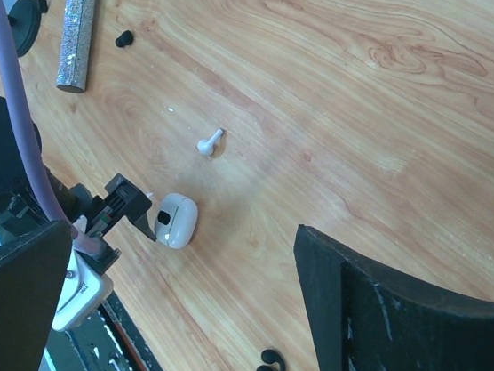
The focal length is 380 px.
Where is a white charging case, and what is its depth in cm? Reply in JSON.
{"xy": [177, 214], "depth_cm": 38.0}
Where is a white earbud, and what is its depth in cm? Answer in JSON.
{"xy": [206, 144], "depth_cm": 38.0}
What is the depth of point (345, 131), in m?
0.309
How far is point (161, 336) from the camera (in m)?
0.403
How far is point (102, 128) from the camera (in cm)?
51.3
